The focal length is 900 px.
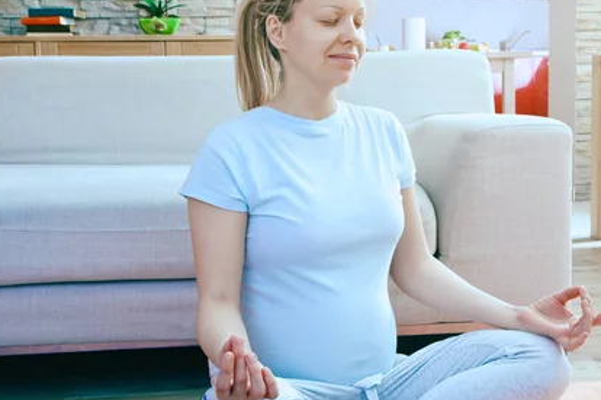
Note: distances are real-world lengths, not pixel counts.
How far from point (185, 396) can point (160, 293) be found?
0.65 feet

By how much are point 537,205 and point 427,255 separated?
64cm

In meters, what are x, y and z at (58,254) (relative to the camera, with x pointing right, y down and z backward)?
(-0.43, 0.10, -1.65)

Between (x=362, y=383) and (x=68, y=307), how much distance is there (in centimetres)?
75

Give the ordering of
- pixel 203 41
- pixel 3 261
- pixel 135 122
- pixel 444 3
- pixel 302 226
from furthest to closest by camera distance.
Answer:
1. pixel 444 3
2. pixel 203 41
3. pixel 135 122
4. pixel 3 261
5. pixel 302 226

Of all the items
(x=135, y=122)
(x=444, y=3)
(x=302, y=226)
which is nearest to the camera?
(x=302, y=226)

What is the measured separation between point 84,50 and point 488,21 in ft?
13.1

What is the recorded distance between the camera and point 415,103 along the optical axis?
2.27 m

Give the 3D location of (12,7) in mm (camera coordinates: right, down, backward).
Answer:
(-1381, -923, -4412)

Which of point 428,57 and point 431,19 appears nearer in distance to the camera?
point 428,57

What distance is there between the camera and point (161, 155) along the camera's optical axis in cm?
225

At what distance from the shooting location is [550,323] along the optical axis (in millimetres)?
1088

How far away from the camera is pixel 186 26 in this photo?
176 inches

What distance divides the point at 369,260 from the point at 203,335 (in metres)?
0.22

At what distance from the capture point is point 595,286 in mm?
2553

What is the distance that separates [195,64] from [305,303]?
4.50 ft

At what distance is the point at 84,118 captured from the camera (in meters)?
2.28

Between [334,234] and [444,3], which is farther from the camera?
[444,3]

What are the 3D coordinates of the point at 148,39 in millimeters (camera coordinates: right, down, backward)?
(-691, -733, -4166)

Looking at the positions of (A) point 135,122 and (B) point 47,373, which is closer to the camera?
(B) point 47,373

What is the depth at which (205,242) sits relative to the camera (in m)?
1.06

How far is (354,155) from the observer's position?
3.70 feet

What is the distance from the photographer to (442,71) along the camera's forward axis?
231 cm
